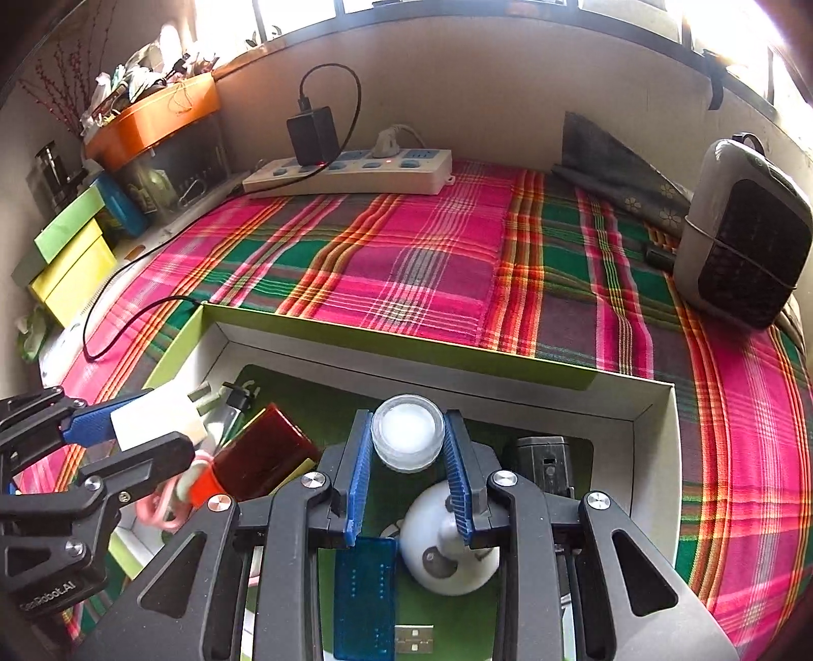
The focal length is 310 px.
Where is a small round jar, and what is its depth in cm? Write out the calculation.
Position in the image: (407, 431)
Edge pixels: (407, 394), (407, 473)
Apparent span = 473 − 394 = 79 px
True span ≈ 3.0 cm
Distance = focal length × true span / apparent span = 310 × 3.0 / 79 = 11.8 cm
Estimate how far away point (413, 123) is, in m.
0.316
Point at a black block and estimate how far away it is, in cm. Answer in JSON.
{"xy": [544, 466], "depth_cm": 9.6}
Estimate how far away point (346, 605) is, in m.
0.078
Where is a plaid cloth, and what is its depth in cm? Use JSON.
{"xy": [407, 245], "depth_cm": 22.0}
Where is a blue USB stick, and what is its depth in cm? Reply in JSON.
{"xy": [365, 595], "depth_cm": 8.0}
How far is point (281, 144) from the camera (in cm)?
39.1
